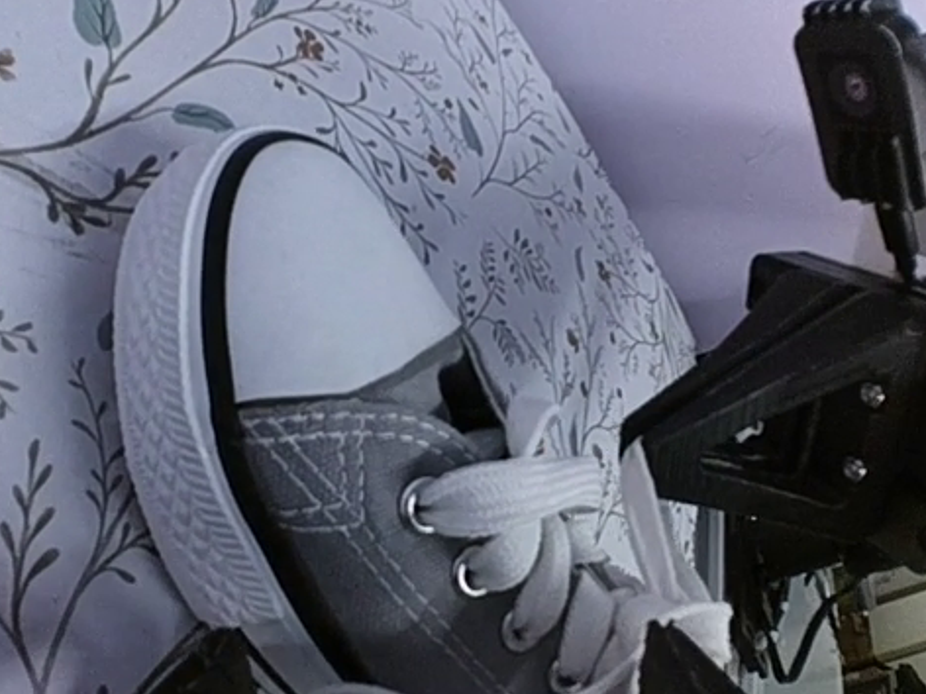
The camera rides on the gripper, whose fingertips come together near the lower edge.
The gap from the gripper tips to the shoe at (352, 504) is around 3 cm.
